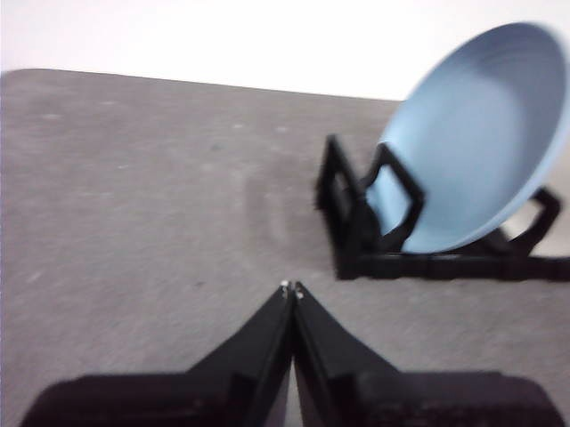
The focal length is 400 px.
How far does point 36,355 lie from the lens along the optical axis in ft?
0.770

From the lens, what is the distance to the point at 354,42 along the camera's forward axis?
73.5 centimetres

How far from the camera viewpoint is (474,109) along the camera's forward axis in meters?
0.365

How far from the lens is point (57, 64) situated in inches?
26.75

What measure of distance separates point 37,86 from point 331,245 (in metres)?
0.528

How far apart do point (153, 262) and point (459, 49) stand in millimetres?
333

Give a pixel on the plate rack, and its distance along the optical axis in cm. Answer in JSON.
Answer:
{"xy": [356, 221], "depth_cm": 30.2}

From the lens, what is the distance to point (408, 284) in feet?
1.104

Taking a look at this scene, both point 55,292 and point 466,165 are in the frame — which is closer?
point 55,292

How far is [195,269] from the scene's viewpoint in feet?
1.027

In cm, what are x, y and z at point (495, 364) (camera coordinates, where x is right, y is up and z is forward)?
(13.8, -10.2, 27.6)

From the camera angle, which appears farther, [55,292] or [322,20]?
[322,20]

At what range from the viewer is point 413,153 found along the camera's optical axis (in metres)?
0.419

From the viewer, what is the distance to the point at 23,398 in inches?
8.38

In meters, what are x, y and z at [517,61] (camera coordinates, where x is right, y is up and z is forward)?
(0.184, 0.124, 0.330)

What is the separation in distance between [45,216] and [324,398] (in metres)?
0.344

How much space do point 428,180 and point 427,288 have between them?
0.354 ft

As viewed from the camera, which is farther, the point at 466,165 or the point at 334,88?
the point at 334,88
